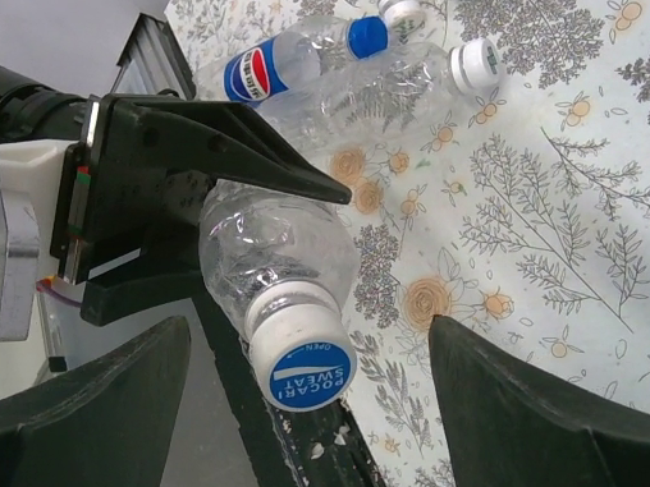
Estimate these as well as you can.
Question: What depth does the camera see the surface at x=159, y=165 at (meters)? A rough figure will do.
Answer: 0.20 meters

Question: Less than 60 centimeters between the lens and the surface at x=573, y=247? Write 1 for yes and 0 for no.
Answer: 1

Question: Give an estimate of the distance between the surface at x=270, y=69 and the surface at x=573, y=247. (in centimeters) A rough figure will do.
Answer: 29 centimeters

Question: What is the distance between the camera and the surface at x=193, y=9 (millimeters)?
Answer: 680 millimeters

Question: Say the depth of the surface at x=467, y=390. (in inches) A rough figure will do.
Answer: 4 inches

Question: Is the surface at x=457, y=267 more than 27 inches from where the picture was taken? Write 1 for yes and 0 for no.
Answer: 0

